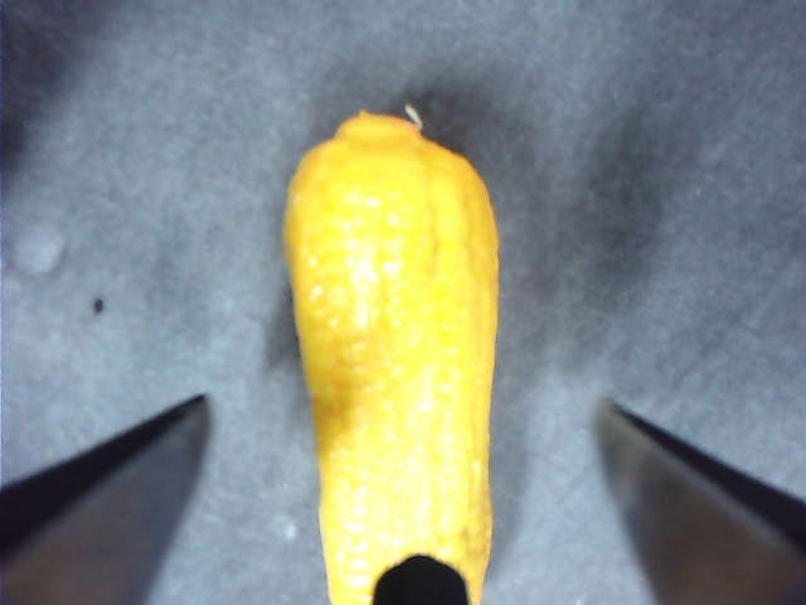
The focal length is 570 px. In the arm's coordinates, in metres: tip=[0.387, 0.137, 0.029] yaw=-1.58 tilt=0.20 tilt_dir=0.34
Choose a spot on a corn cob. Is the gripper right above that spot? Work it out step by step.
Corn cob: at (397, 366)
Where the gripper would land: (412, 410)
Offset right in the picture ≈ -0.002 m
Offset up in the picture ≈ 0.019 m
Picture right, in the arm's axes = (cos(yaw), sin(yaw)) = (cos(-1.58), sin(-1.58)) = (-0.009, -1.000)
Picture up, in the arm's axes = (-sin(yaw), cos(yaw)) = (1.000, -0.009)
Move = offset right * picture right + offset up * picture up = -0.002 * (-0.009, -1.000) + 0.019 * (1.000, -0.009) = (0.019, 0.002) m
Goal = tip + move = (0.387, 0.137) + (0.019, 0.002) = (0.406, 0.139) m
Length of the move = sqrt(0.019^2 + 0.002^2) = 0.019 m
Lined up (within 0.02 m)? 0.019 < 0.02, so yes
